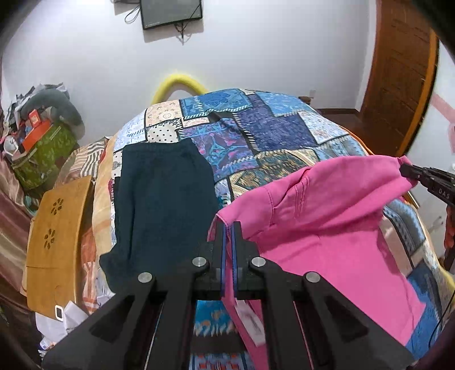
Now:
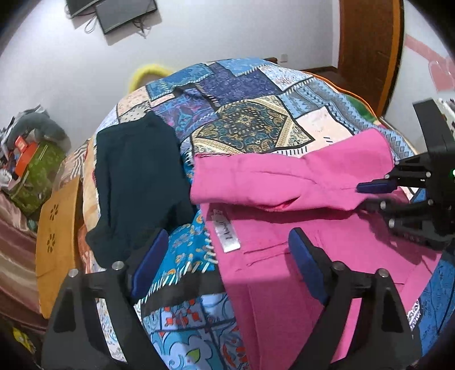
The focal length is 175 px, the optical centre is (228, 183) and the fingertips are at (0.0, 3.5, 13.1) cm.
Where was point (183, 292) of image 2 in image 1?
[217, 347]
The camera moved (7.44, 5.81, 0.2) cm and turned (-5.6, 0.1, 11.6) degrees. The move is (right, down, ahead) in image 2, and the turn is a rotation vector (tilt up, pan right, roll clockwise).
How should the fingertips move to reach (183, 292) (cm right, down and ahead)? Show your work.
Same point in image 1: (217, 347)
Lens distortion: too large to triangulate
Depth ≈ 14.8 cm
Right of the camera ≈ -4.5 cm
Down from the camera ≈ 11.0 cm
From the fingertips = (right, down, depth) − fingertips = (-4.5, 11.0, 14.8) − (0.0, 3.5, 13.1) = (-4.5, 7.5, 1.7) cm
Between the fingers? no
